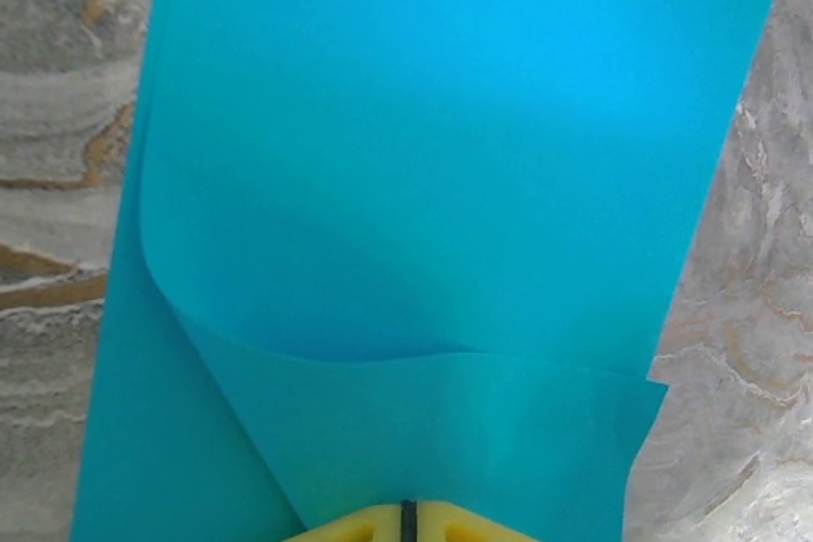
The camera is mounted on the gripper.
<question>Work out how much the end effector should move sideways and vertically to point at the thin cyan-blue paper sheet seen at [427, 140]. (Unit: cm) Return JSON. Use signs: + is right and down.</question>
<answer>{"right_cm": 0.2, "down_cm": -5.5}</answer>
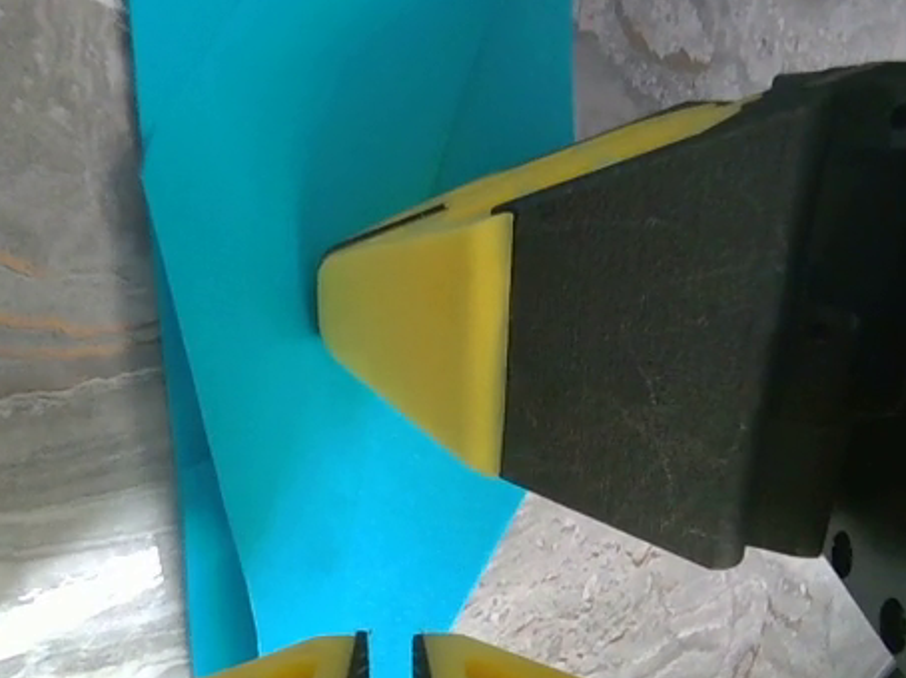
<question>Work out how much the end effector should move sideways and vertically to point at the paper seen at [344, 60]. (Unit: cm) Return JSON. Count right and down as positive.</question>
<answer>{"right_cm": -0.8, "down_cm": -6.4}</answer>
